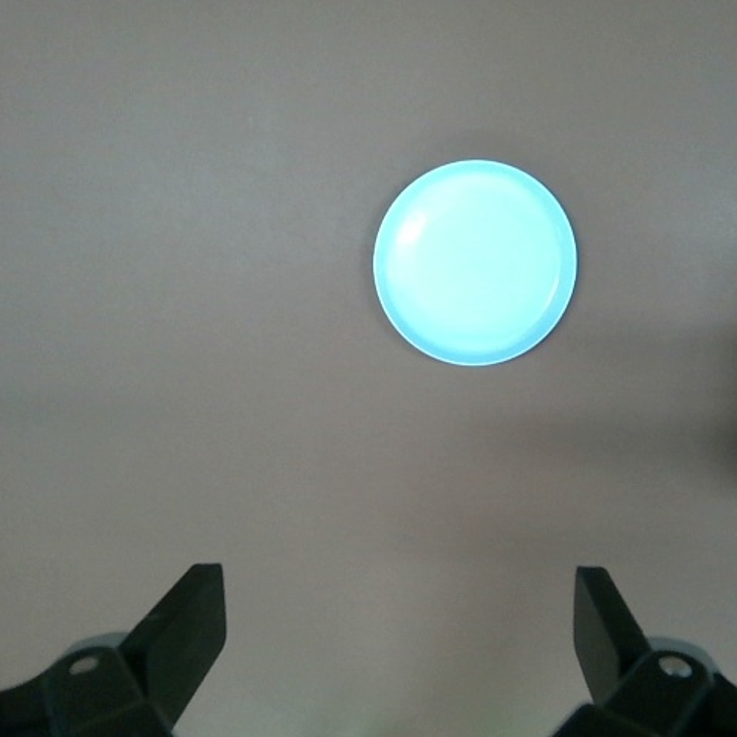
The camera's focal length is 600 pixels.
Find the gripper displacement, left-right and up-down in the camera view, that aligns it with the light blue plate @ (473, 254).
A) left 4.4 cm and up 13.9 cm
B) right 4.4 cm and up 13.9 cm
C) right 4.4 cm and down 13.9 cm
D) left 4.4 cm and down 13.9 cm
B) right 4.4 cm and up 13.9 cm
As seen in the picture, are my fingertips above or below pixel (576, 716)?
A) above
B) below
A) above
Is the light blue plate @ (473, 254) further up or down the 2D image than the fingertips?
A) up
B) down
A) up
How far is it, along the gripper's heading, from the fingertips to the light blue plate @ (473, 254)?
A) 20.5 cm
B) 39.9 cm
B) 39.9 cm
